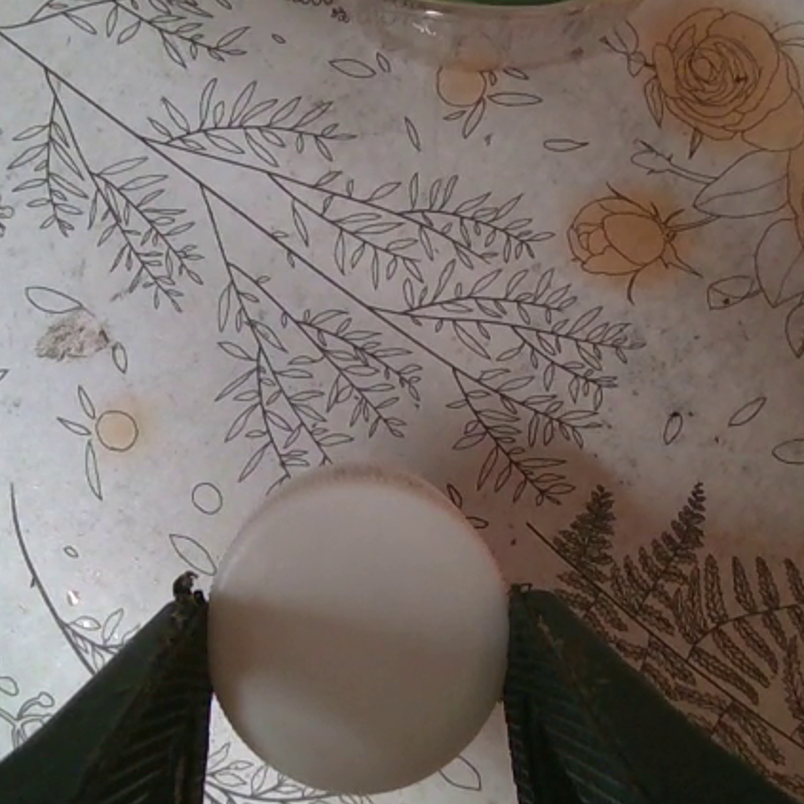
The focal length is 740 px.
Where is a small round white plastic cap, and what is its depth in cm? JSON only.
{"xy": [358, 616], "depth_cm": 9.0}
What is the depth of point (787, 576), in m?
0.14
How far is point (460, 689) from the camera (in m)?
0.09
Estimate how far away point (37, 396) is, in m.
0.15
